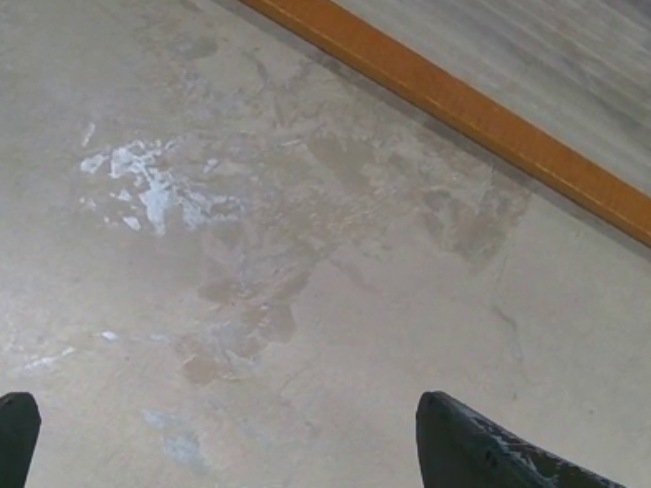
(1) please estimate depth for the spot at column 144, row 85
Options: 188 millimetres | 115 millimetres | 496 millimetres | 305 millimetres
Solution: 305 millimetres
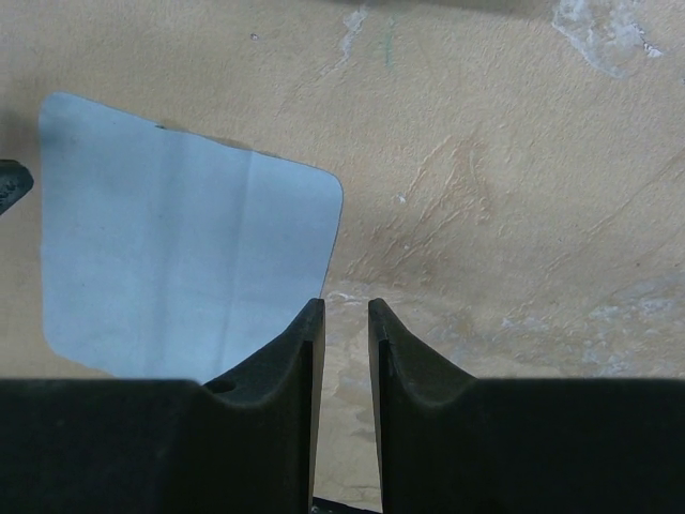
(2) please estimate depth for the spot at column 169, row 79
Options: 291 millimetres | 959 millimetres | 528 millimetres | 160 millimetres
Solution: 160 millimetres
